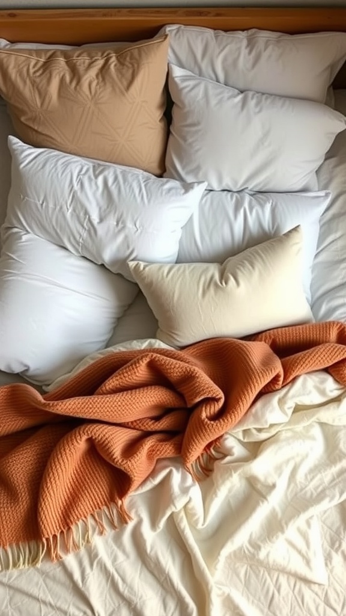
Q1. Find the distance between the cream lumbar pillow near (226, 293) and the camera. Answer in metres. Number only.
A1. 3.24

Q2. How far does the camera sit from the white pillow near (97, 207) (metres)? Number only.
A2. 3.38

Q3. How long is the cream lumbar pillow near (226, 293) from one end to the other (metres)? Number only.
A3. 0.49

